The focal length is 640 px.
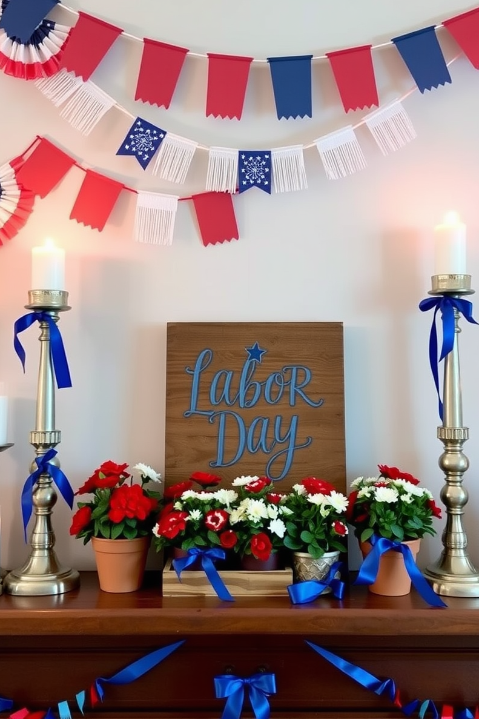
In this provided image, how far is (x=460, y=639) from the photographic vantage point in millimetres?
1059

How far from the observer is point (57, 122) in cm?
126

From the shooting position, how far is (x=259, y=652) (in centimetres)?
108

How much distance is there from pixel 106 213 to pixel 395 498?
0.75 meters

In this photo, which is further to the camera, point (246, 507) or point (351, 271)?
point (351, 271)

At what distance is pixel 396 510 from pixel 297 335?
1.20 ft

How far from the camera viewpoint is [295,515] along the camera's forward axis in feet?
3.48

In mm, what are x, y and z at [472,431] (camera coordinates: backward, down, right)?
(-1237, 139, 450)

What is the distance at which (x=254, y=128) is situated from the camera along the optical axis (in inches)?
49.9

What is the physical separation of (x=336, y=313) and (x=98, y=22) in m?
0.73

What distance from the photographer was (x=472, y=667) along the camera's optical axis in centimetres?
107

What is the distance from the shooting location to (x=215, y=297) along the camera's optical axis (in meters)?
1.25

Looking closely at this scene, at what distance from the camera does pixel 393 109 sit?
1248 millimetres

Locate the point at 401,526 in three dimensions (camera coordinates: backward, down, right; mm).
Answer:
(-1056, 275, 267)

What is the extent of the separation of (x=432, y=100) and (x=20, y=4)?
82cm

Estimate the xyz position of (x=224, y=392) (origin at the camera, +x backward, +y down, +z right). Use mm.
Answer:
(-1204, 63, -28)

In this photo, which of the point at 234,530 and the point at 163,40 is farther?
the point at 163,40

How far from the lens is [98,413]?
48.5 inches

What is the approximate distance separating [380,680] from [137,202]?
961 mm

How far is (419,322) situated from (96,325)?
24.7 inches

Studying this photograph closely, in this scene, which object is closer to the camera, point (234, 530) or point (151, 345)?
point (234, 530)
